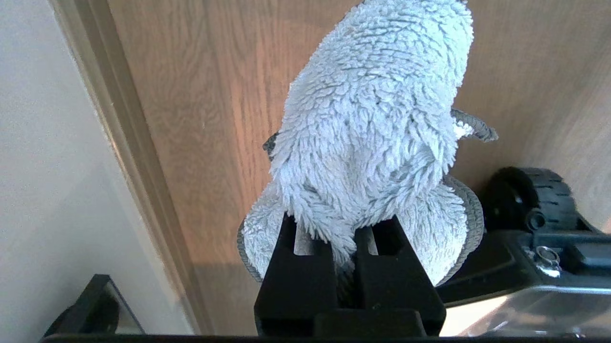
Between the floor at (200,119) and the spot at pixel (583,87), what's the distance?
A string stretched from the floor at (200,119) to the spot at pixel (583,87) would measure 563 mm.

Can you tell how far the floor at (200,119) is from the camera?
From the viewpoint of this photo, the floor at (200,119) is 497 mm away.

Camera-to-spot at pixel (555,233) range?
By my estimate, the spot at pixel (555,233) is 367 mm from the camera.

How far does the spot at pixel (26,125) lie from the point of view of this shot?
The spot at pixel (26,125) has a depth from the camera of 332 mm.

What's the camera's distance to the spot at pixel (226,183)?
Relative to the camera, the spot at pixel (226,183) sits at a depth of 568 mm.

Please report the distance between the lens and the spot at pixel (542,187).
The range from the camera to the spot at pixel (542,187) is 422 mm.

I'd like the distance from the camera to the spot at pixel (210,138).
The distance between the lens and the spot at pixel (210,138) is 516 mm.

